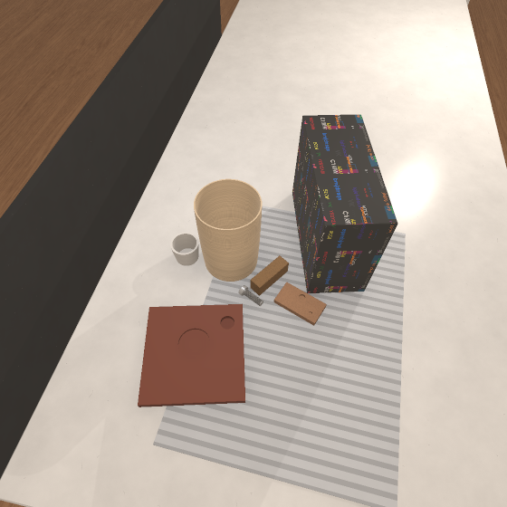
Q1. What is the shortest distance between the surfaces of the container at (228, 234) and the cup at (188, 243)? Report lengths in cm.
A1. 0.6

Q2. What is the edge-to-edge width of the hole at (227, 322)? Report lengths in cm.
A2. 2.4

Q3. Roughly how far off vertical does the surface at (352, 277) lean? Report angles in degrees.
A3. 0

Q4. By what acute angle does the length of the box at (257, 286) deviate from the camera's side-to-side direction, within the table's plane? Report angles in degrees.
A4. 44

